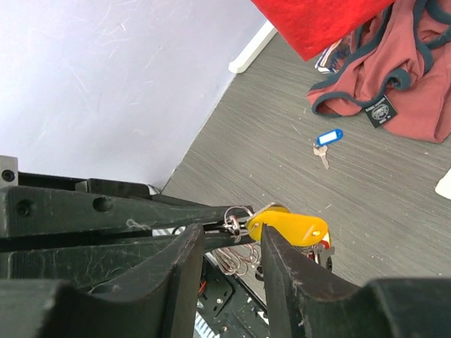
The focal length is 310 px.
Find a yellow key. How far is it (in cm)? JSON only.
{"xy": [302, 231], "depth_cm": 17.1}
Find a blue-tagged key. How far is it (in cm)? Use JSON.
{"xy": [331, 137], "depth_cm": 55.4}
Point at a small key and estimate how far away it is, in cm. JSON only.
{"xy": [320, 151], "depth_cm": 56.1}
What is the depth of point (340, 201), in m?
0.51
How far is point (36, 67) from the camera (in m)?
0.58
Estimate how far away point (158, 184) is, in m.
0.87
